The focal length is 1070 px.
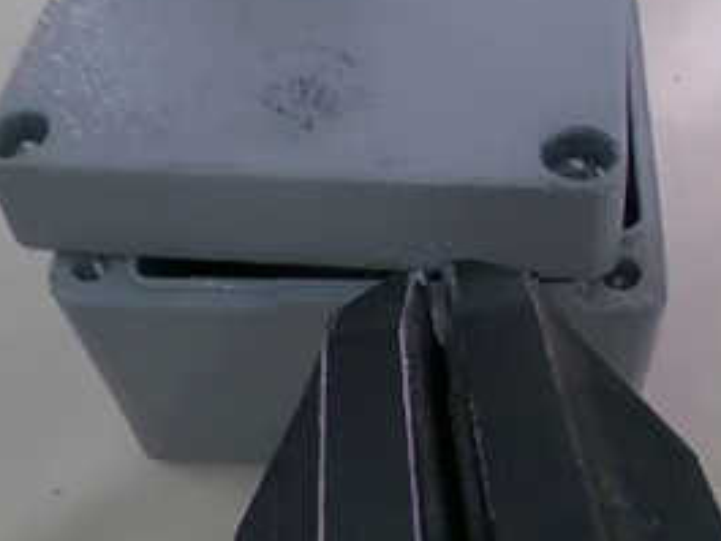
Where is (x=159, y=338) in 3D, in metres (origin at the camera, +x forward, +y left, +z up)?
(0.120, 0.023, -0.008)

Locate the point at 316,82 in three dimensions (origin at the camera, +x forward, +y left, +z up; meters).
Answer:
(0.109, 0.004, 0.019)

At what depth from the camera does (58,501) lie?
0.497 ft

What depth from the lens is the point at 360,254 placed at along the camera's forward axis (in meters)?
0.107

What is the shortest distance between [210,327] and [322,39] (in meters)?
0.034

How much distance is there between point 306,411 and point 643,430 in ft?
0.090

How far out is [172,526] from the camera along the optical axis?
148 mm

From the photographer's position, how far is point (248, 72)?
111 millimetres

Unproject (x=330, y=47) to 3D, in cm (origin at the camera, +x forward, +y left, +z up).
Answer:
(11.3, 0.3, 2.4)

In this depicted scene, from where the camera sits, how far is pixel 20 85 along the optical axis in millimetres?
112

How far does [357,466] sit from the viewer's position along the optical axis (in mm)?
74

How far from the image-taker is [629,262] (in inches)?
4.38

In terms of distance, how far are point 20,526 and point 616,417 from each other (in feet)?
0.330

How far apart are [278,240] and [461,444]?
40 millimetres

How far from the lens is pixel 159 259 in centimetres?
11.6

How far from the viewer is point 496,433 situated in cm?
7.2

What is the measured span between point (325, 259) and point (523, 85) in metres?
0.027

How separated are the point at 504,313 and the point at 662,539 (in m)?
0.031
